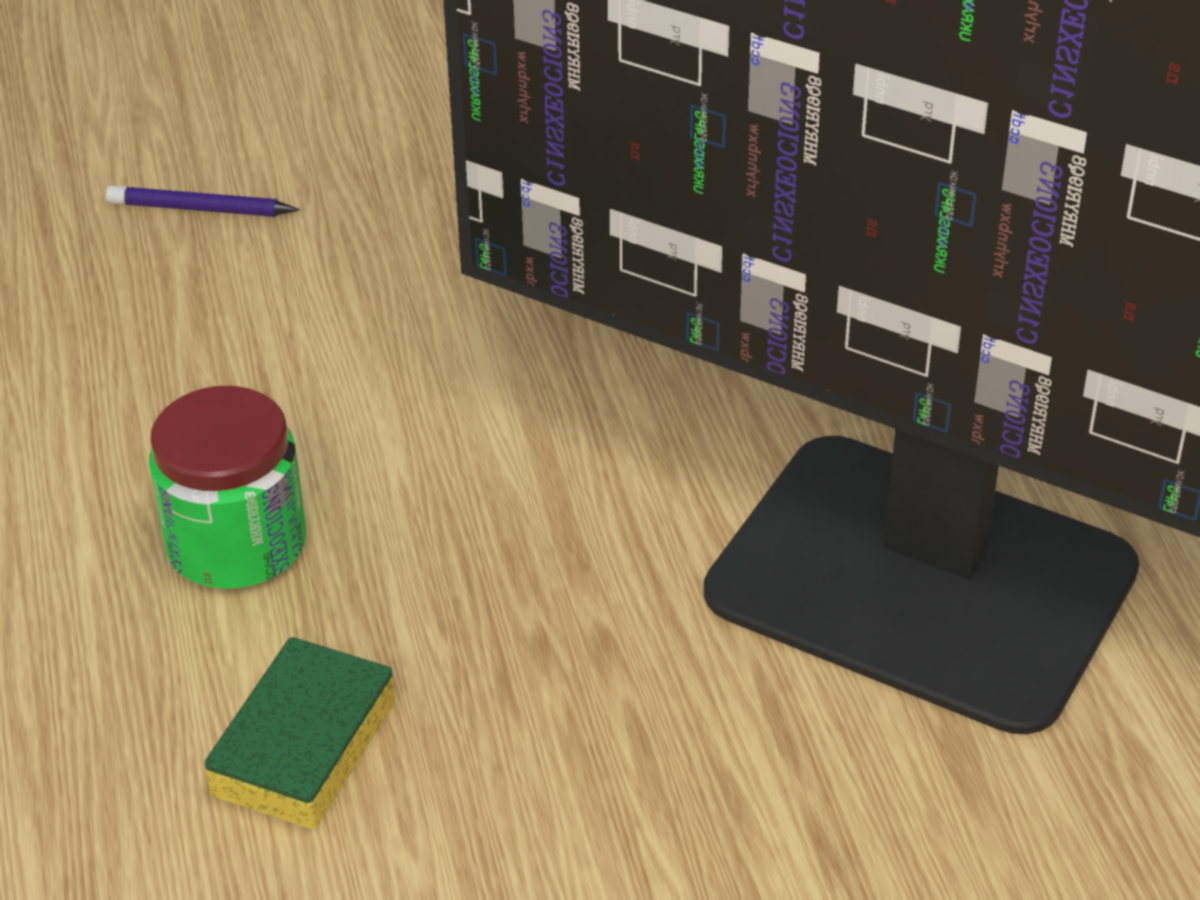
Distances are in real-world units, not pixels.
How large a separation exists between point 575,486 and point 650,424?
0.240ft

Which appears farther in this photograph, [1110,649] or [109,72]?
[109,72]

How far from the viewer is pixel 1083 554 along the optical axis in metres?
1.40

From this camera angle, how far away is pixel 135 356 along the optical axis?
5.089 ft

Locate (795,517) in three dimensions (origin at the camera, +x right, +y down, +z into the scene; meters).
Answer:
(0.117, 0.040, 1.420)

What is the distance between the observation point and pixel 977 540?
4.474 feet

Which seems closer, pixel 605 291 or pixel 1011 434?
pixel 1011 434

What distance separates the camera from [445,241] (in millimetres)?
1637

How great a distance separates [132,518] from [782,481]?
395mm

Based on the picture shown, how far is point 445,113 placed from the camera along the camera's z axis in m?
1.75

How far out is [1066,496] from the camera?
1445 mm

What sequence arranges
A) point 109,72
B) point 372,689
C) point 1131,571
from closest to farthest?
point 372,689 < point 1131,571 < point 109,72

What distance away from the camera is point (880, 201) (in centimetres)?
122.7

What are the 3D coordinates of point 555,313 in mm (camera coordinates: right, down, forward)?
(-30, -91, 1579)

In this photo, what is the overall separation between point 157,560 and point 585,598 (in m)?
0.26

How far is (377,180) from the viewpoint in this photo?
1690 millimetres

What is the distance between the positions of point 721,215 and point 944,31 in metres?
0.19
